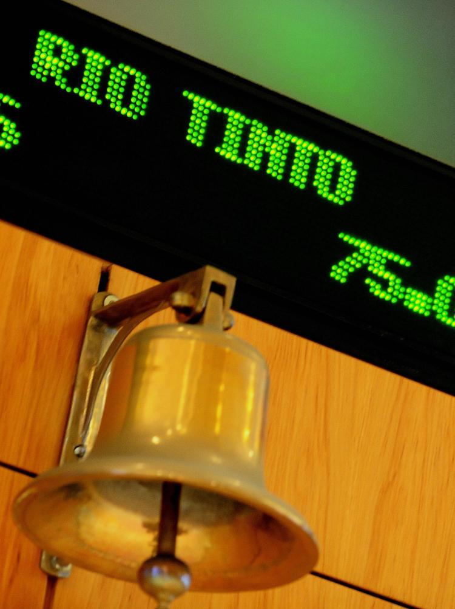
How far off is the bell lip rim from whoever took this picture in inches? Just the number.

40.4

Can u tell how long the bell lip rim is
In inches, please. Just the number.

7.9

